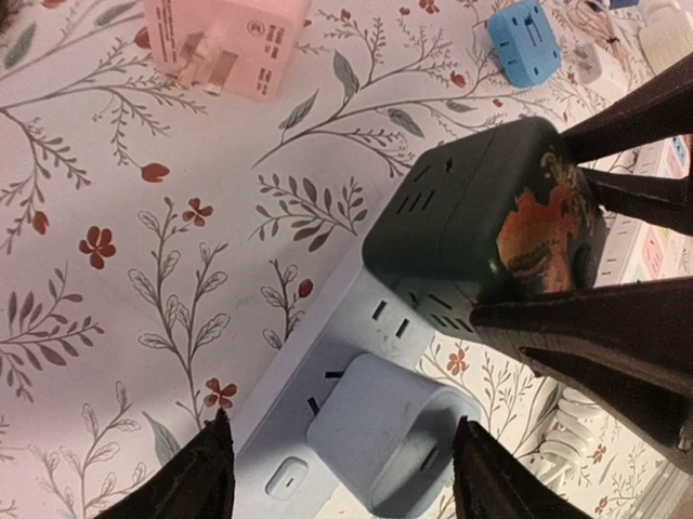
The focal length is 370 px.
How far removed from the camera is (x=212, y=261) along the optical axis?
0.145m

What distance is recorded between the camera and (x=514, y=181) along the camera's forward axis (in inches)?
3.22

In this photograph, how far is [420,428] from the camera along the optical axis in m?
0.089

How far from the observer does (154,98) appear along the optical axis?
143mm

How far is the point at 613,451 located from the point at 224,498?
304 mm

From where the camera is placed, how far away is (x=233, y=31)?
11.2 cm

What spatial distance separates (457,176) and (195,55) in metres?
0.113

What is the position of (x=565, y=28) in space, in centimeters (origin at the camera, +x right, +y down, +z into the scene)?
(20.7, -21.1, 25.7)

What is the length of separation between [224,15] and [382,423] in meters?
0.140

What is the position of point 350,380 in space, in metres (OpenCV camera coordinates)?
(0.002, 0.042, 0.119)

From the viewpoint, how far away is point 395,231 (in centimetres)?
10.6

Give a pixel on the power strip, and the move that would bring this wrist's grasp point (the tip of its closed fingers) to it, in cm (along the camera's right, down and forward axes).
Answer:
[325, 346], offset (-0.7, -2.1, 2.9)

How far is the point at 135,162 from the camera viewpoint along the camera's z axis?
0.138 meters

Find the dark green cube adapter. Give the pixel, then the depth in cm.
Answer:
[476,222], 8.1 cm

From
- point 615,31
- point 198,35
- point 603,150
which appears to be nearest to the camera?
point 603,150

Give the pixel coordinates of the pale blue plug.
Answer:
(391, 439)

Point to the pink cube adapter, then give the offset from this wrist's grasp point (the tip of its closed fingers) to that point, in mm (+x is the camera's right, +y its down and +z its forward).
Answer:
(222, 38), offset (-45, -132, 23)

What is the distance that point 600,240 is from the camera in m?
0.102

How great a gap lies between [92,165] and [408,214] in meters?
0.132

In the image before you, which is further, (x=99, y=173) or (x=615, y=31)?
(x=615, y=31)

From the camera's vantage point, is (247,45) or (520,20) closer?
(247,45)
